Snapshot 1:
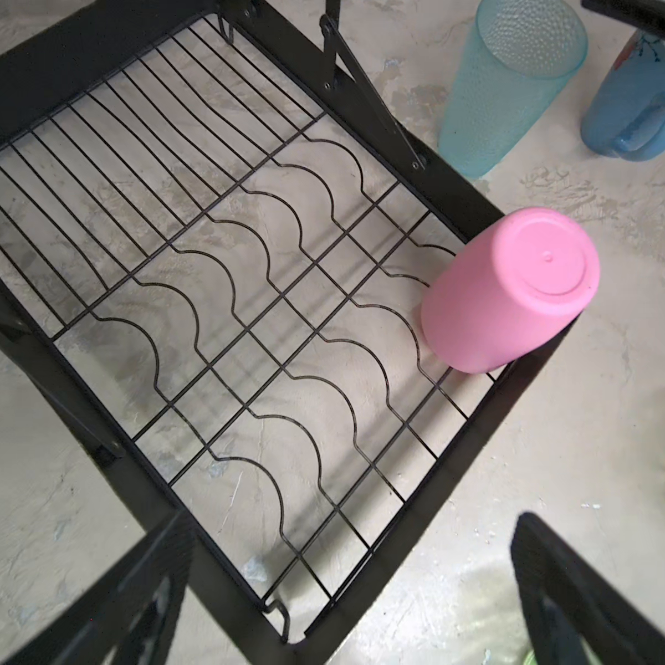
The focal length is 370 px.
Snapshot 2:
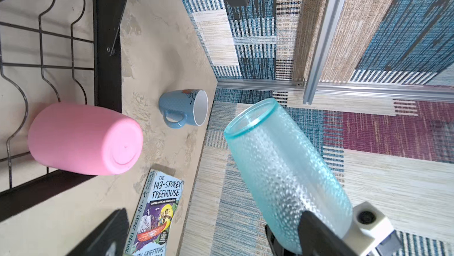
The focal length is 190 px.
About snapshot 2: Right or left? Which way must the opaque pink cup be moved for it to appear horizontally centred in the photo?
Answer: Right
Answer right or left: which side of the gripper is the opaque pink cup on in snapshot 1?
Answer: Right
